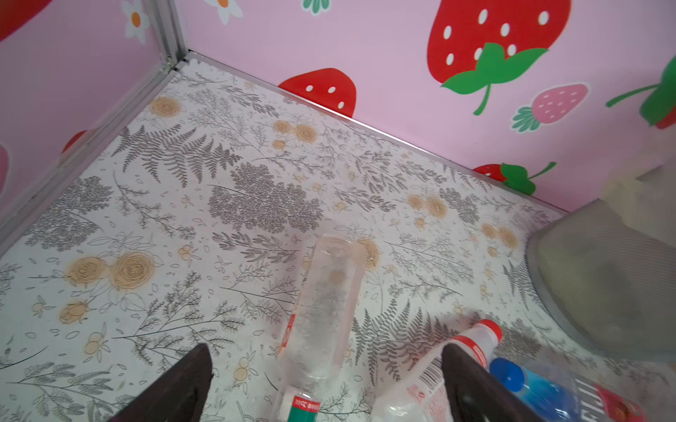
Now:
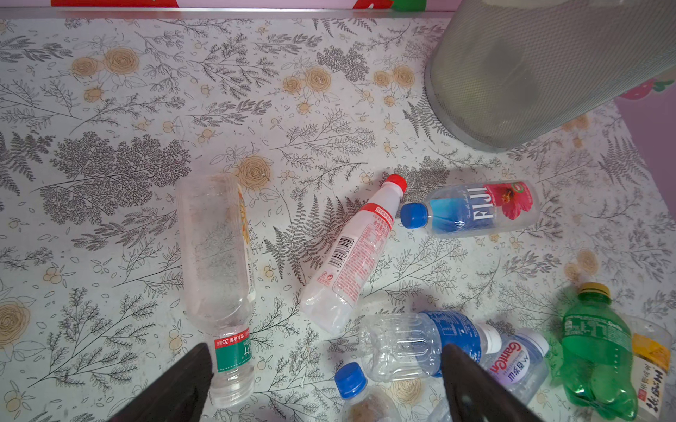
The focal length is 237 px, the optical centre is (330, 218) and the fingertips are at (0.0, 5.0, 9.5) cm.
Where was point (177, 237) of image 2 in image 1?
[288, 274]
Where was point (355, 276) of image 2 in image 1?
[445, 409]
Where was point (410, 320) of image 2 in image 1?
out of view
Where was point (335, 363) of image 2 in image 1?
out of view
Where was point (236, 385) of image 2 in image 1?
out of view
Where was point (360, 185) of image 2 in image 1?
[451, 312]
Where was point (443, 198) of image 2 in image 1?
[544, 374]
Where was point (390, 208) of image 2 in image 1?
[487, 354]
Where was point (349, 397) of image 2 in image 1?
out of view
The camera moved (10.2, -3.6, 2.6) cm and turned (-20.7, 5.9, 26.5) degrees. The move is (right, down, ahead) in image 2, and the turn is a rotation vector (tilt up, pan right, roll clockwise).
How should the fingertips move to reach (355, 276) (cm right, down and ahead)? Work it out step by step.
Match in image 1: (445, 409)
Lens distortion: small
Without the rotation = (445, 409) rotated by (20.7, -5.9, -26.5) degrees = (444, 244)
Parallax in x = 444 − 355 = 89 px
Pixels from centre = 444 − 330 = 114 px
Depth = (focal length × move right − pixels from centre × move ahead) ÷ parallax = (237 × 10.2 − 114 × 2.6) ÷ 89 = (2417.4 − 296.4) ÷ 89 = 2121 ÷ 89 = 23.8 cm
Right of the camera ≈ 2.5 cm
Down from the camera ≈ 5.5 cm
Offset = (right, down, depth) − fingertips = (2.5, 5.5, 23.8) − (0.0, 5.0, 9.5) = (2.5, 0.5, 14.3) cm
Is that point where the fingertips would close? no
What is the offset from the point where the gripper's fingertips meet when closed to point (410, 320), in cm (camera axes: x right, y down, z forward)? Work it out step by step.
Match in image 1: out of view, so can't triangulate
Estimated depth ≈ 25.8 cm
Right of the camera ≈ 8.8 cm
Down from the camera ≈ 10.4 cm
Offset = (right, down, depth) − fingertips = (8.8, 10.4, 25.8) − (0.0, 5.0, 9.5) = (8.8, 5.4, 16.3) cm
Is that point where the fingertips would close? no
